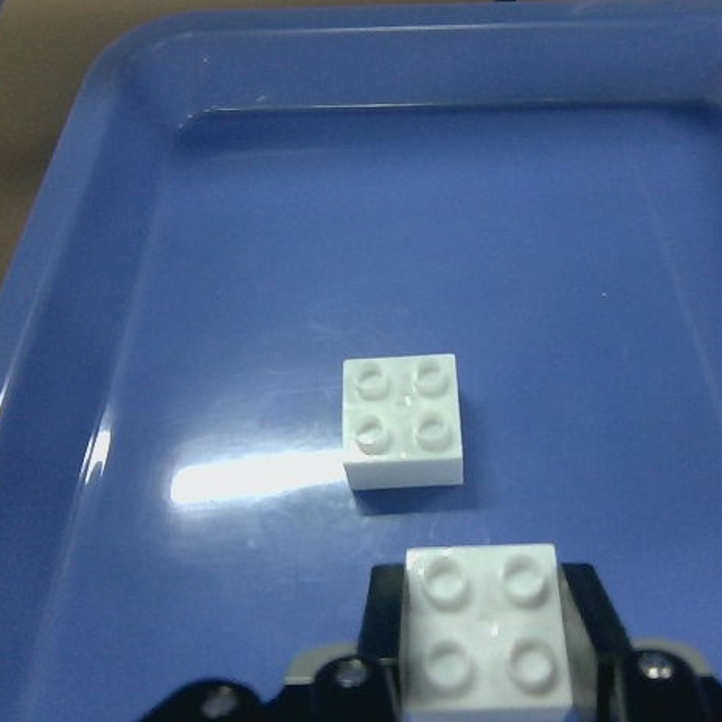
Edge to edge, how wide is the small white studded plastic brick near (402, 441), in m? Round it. 0.03 m
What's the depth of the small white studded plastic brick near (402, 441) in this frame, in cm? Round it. 19 cm
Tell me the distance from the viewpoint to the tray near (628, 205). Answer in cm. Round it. 26 cm
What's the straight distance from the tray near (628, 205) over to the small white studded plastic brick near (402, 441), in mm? 124 mm
